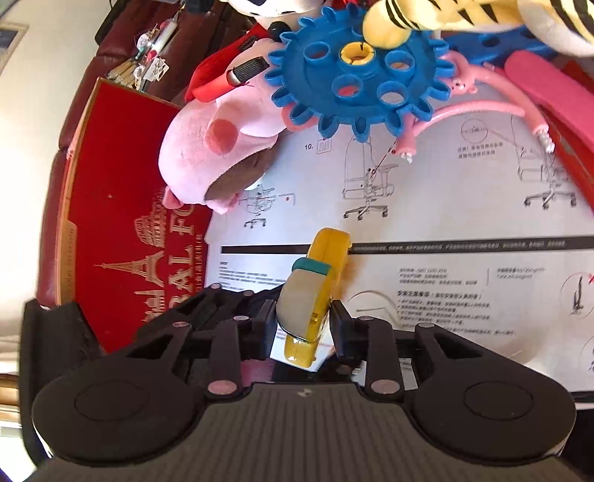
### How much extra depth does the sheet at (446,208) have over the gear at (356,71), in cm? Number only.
3.5

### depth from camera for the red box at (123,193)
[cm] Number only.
29.8

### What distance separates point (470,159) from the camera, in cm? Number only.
18.7

